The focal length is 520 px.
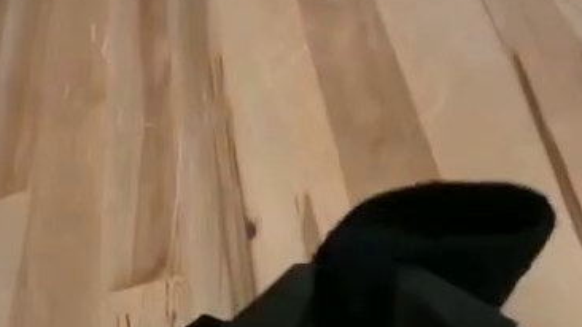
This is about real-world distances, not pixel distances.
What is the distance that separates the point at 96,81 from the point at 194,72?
7.0 centimetres

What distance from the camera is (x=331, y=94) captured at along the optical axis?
0.28 meters

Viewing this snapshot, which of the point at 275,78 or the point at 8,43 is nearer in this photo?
the point at 275,78

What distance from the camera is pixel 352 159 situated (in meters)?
0.26

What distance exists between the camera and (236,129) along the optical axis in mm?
289

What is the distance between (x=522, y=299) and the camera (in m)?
0.20

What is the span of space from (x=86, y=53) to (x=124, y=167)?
0.11 meters

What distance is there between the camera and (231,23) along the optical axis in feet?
1.10

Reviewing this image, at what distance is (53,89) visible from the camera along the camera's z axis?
0.34 meters

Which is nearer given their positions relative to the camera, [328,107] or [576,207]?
[576,207]

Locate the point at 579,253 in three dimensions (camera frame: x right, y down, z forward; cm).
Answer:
(11.9, 3.7, 20.8)

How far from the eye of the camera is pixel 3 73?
14.39 inches

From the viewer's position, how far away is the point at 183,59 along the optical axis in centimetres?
32.9

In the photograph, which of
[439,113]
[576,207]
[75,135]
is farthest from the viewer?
[75,135]

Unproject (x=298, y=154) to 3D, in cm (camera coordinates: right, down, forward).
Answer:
(0.4, -0.4, 26.9)

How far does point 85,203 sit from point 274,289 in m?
0.23

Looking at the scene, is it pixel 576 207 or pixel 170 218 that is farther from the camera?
pixel 170 218

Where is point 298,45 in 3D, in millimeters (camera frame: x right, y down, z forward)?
(4, -69, 311)

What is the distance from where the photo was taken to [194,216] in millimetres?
264

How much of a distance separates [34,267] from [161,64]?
5.66 inches

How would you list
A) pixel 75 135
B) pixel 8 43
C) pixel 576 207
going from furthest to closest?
pixel 8 43, pixel 75 135, pixel 576 207

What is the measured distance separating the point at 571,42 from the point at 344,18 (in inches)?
4.87

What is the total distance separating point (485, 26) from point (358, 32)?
0.228ft
